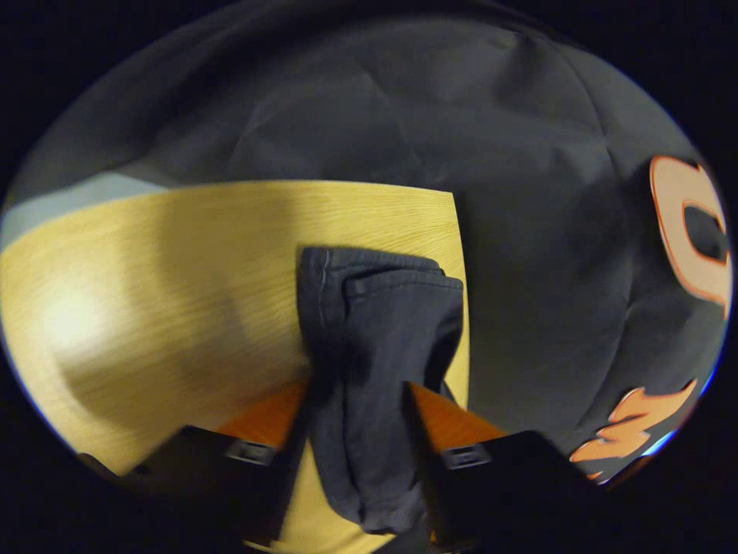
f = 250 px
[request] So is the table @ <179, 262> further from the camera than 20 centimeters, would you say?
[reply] No
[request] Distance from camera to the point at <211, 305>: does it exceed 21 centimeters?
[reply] No
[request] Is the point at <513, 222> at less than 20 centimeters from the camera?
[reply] No
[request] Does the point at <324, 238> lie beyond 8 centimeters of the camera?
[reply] Yes
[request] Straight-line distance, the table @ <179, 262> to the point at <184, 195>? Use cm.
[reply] I'd say 4.0 centimeters.
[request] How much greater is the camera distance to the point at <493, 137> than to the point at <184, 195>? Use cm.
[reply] That's about 25.1 centimeters.
